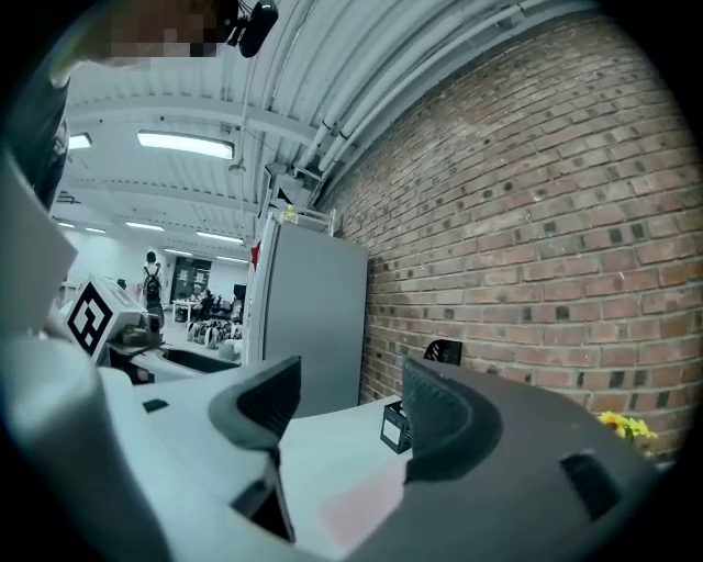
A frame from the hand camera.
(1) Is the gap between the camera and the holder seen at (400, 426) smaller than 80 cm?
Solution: yes
